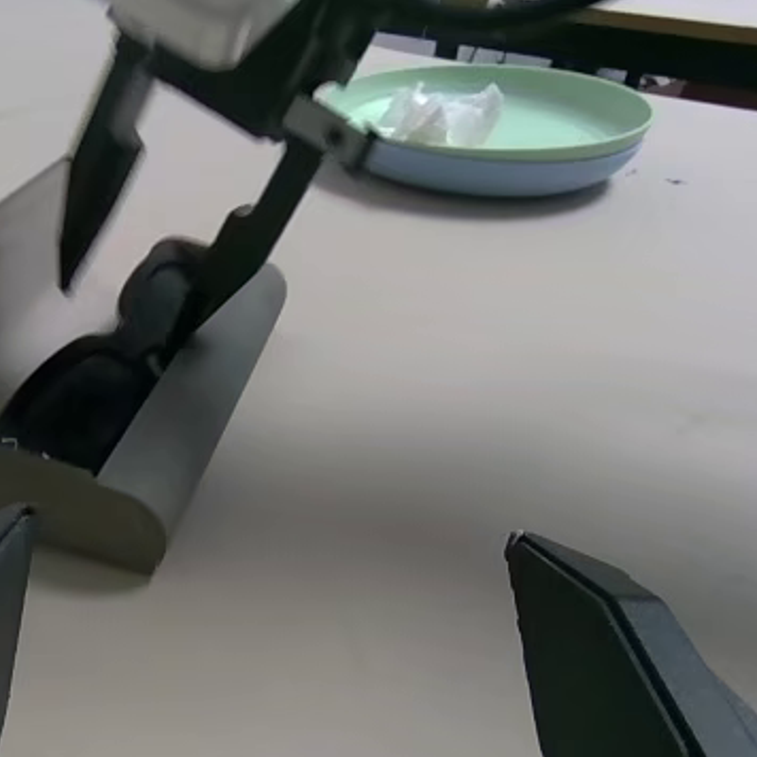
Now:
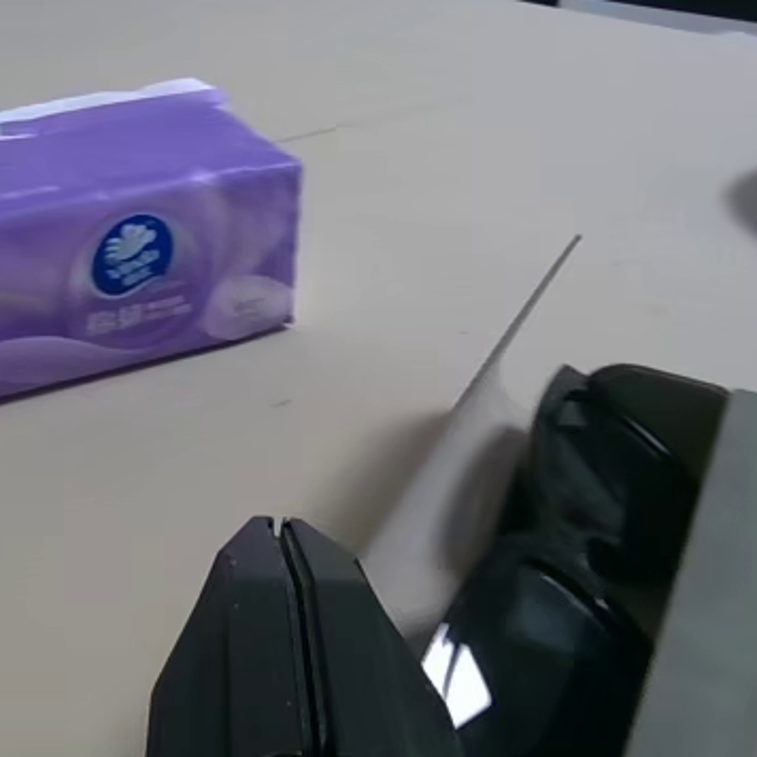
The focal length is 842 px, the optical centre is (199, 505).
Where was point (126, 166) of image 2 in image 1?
out of view
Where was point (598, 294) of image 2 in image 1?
[183, 221]
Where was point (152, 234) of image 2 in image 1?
out of view
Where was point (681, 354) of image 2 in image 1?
hidden
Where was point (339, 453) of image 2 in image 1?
out of view
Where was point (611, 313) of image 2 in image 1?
[190, 233]
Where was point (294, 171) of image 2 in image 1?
out of view
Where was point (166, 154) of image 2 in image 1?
out of view
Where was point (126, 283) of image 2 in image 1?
out of view
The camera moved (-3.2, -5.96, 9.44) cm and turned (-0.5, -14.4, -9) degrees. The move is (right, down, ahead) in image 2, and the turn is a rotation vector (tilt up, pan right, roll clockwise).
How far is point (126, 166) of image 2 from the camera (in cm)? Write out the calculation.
Match in image 1: out of view, so can't triangulate
Depth ≈ 25.3 cm
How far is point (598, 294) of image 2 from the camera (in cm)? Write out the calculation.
Match in image 1: (183, 221)
Lens distortion: small
With the camera's turn undone = (183, 221) rotated by (0.5, 14.4, 9) degrees = (445, 221)
Disparity in x = 445 − 598 = -153 px
Pixels from centre = 445 − 199 = 246 px
Depth = (focal length × move right − pixels from centre × move ahead) ÷ disparity = (842 × (-3.2) − 246 × 9.44) ÷ (-153) = (-2694.4 − 2322.24) ÷ (-153) = -5016.64 ÷ (-153) = 32.8 cm
